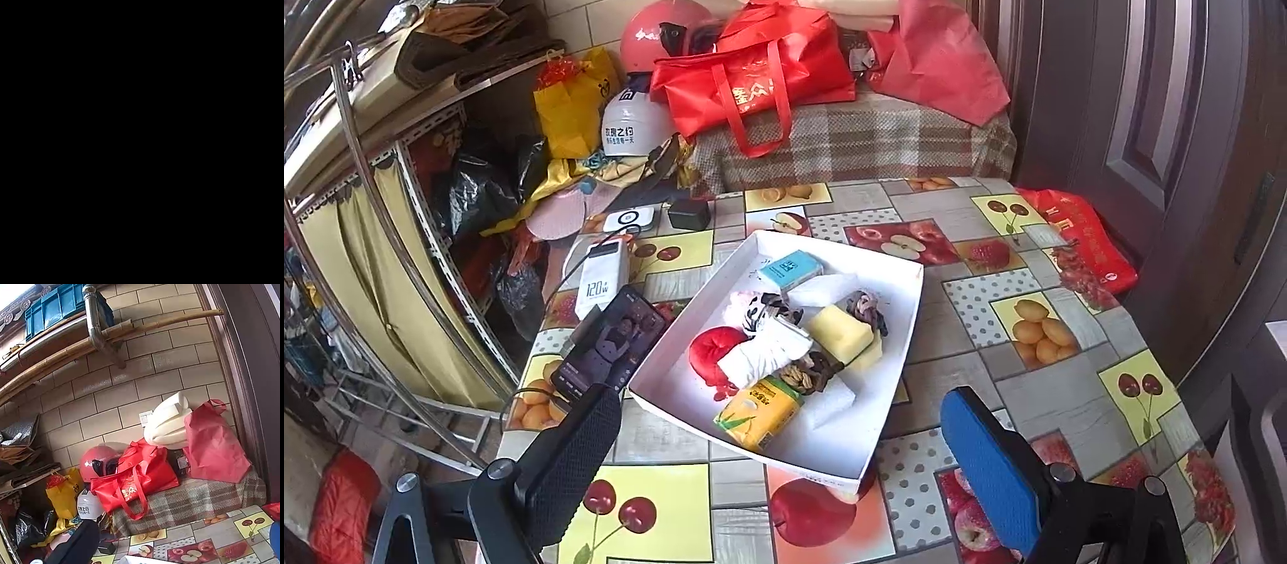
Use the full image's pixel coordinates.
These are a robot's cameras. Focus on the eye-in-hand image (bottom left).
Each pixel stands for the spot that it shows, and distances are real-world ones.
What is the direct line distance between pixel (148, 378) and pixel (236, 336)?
approximately 0.587 m
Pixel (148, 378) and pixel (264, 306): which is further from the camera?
pixel (148, 378)
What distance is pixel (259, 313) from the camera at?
approximately 0.756 m
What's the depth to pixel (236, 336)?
approximately 0.798 m
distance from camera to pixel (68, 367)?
approximately 1.323 m
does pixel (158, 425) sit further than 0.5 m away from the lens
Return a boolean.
true
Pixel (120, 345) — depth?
approximately 1.247 m
